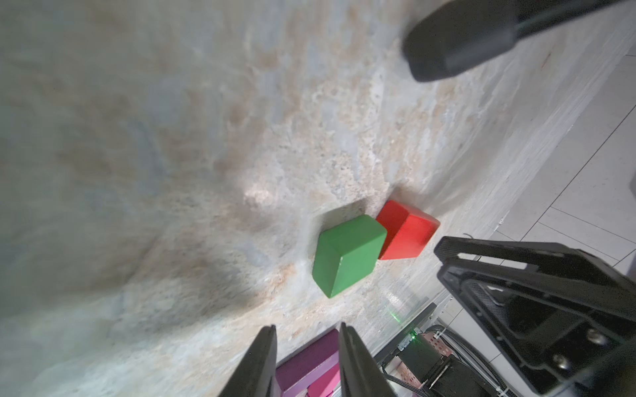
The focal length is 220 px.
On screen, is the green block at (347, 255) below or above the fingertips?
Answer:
Above.
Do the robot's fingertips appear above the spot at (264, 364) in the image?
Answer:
Yes.
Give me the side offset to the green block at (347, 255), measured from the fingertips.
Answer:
15mm to the right.
